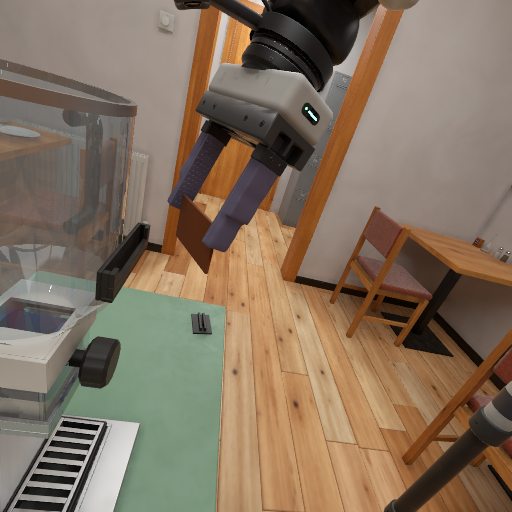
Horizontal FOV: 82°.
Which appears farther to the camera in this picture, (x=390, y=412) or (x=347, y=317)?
(x=347, y=317)

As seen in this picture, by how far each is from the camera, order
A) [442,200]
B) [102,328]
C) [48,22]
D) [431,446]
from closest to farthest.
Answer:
[102,328] → [431,446] → [48,22] → [442,200]

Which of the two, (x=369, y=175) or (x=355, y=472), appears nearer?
(x=355, y=472)

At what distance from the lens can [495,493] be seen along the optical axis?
52.46 inches

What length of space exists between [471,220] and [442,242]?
0.53m

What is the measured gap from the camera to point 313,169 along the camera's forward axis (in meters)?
3.57

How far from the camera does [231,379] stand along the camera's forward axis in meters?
1.47

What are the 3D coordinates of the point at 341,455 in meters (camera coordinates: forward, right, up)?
(1.283, 0.373, -0.870)

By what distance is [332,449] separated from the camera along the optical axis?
1.29 meters

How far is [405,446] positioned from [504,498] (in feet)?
1.46

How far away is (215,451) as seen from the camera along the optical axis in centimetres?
41.5

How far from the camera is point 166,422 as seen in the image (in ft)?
1.42

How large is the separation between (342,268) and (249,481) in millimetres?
1794

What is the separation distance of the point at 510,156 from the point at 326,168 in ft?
4.54

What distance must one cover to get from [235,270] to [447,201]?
1770mm

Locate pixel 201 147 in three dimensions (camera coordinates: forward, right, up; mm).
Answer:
(267, -49, 98)

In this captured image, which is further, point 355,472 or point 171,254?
point 171,254

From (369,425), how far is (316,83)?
166.1 cm

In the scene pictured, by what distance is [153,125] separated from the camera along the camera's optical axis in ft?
6.38

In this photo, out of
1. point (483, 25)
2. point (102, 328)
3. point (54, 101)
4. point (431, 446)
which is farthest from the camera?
point (483, 25)

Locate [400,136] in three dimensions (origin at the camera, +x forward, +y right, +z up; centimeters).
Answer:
(207.0, 101.7, 84.1)

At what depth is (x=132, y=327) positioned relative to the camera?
0.57 meters

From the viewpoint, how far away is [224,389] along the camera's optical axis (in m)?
1.41
